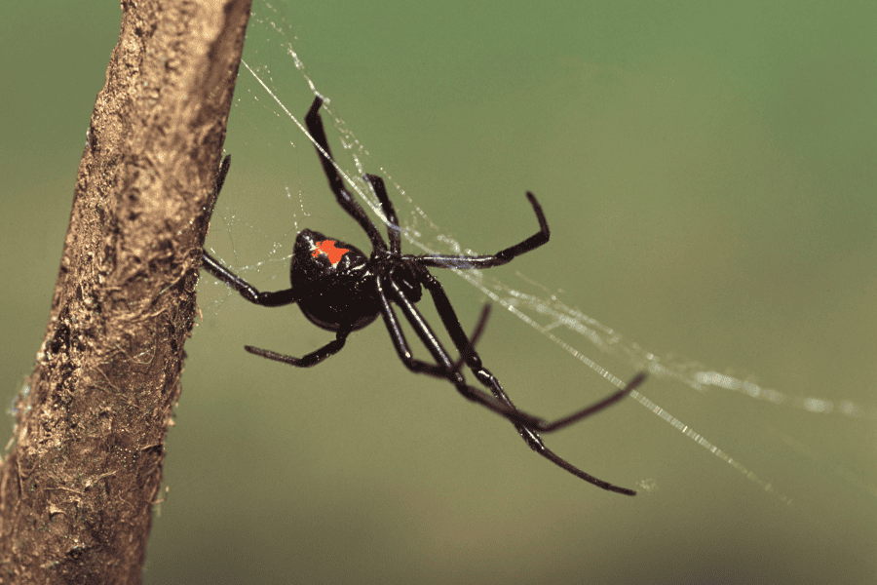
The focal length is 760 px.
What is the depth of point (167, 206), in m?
0.04
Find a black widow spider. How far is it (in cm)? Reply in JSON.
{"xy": [398, 283], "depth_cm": 5.7}
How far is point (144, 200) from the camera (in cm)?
3.8
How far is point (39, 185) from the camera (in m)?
0.08
